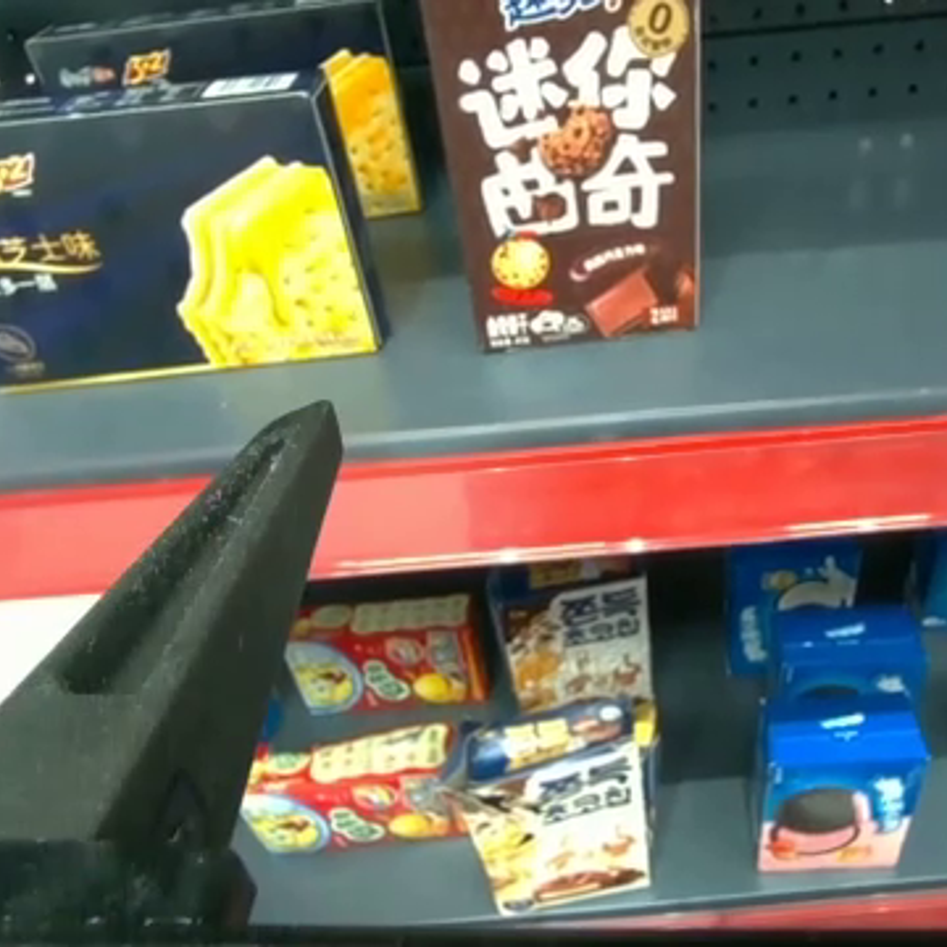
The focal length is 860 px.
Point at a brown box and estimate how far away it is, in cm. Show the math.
Position in the image: (566, 74)
Edges: (451, 176), (695, 176)
Size in pixels = 695 − 451 = 244 px
True size ≈ 8.5 cm
Depth = focal length × true size ÷ size in pixels = 860 × 8.5 ÷ 244 = 30.0 cm
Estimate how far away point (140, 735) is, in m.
0.07
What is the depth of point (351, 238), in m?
0.31
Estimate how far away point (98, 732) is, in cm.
7.2
